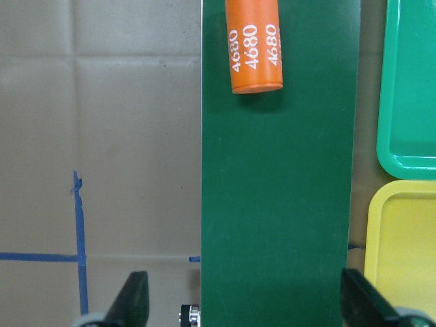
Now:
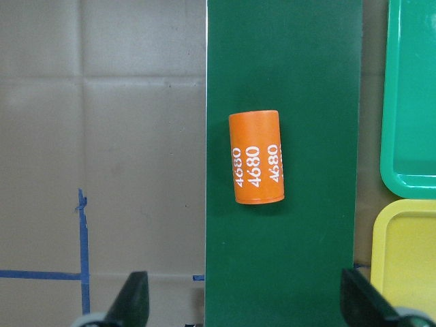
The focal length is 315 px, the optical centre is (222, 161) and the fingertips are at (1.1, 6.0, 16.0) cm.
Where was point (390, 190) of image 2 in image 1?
[385, 171]
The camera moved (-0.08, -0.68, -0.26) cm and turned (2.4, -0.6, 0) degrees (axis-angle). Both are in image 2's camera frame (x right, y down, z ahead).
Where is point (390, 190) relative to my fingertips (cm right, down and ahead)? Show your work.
In image 1: (385, 171)
Lens distortion: small
With the camera's turn undone = (385, 171) rotated by (-2.4, 0.6, 0) degrees = (390, 184)
Disparity in y = 184 - 190 = -6 px, too small to triangulate
Estimated depth: about 35.2 cm
Right of the camera = (x - centre x) * depth / focal length = (390 - 222) * 35.2 / 315 = 18.8 cm
Down from the camera = (y - centre y) * depth / focal length = (190 - 161) * 35.2 / 315 = 3.2 cm
Offset = (right, down, depth) - fingertips = (18.8, 3.2, 35.2) - (1.1, 6.0, 16.0) = (17.7, -2.8, 19.2) cm
If I closed now, would that point be between the fingertips? no
